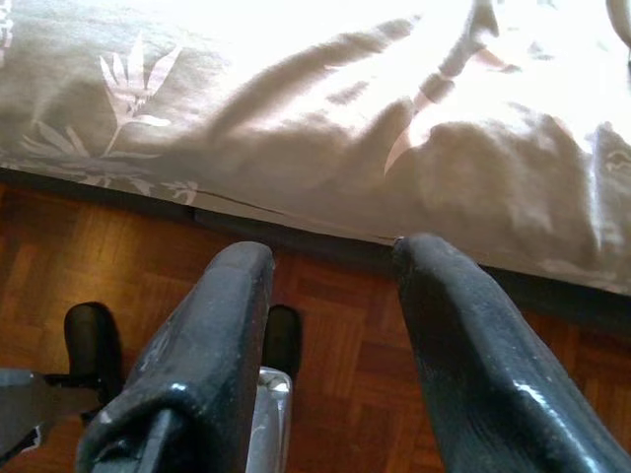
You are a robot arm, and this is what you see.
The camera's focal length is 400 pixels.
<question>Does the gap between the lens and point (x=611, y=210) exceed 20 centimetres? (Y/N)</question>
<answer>Y</answer>
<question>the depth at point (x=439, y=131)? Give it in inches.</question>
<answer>Approx. 10.7 inches</answer>
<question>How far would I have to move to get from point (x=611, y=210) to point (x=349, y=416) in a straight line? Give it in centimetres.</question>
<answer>Approx. 55.5 centimetres</answer>
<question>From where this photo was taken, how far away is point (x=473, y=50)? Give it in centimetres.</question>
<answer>Approx. 27.2 centimetres</answer>
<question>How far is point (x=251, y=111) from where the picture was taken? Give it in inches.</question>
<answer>Approx. 10.5 inches</answer>
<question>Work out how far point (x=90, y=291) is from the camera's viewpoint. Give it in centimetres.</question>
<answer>Approx. 68.3 centimetres</answer>
